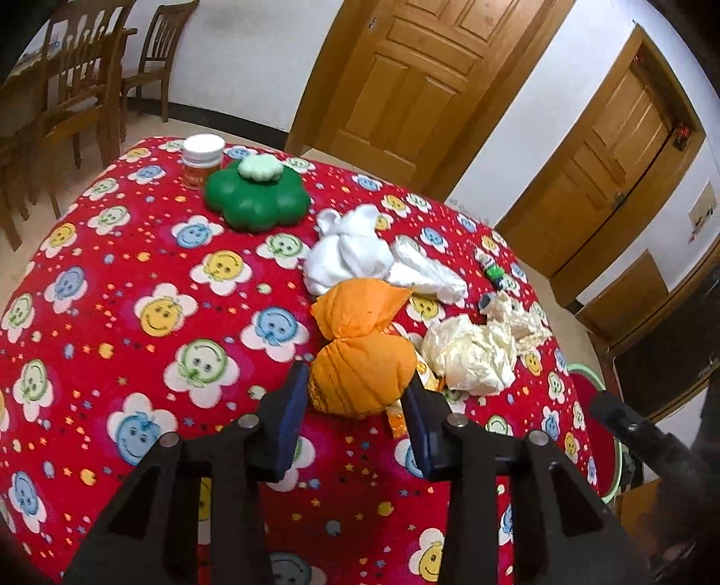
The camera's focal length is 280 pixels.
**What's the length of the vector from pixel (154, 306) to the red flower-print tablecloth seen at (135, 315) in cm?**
approx 1.4 cm

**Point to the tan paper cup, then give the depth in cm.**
There isn't a tan paper cup in this view.

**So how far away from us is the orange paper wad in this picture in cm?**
It's roughly 10.4 cm from the lens.

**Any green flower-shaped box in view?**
Yes

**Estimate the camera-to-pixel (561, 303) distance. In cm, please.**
Looks like 174.8 cm.

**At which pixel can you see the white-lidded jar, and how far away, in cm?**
(203, 158), 18.9 cm

